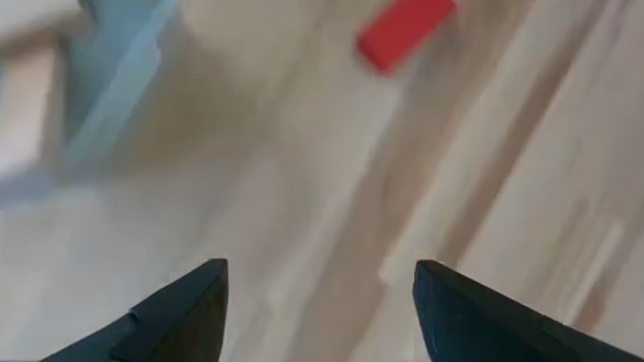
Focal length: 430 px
How far off is pixel x=554, y=60 from whoever took this picture (m)? Answer: 0.303 meters
I'm trying to figure out if pixel x=80, y=216 or pixel x=530, y=227 is closer to the camera. Which? Answer: pixel x=80, y=216
How far does pixel x=300, y=208 lie from the point of view of this shot (m)? Answer: 0.274 meters
Check which of pixel x=588, y=253 and pixel x=44, y=337 is farther from the camera. Answer: pixel x=588, y=253
What distance is pixel x=369, y=39 from the camera at (m)? Answer: 0.272 meters
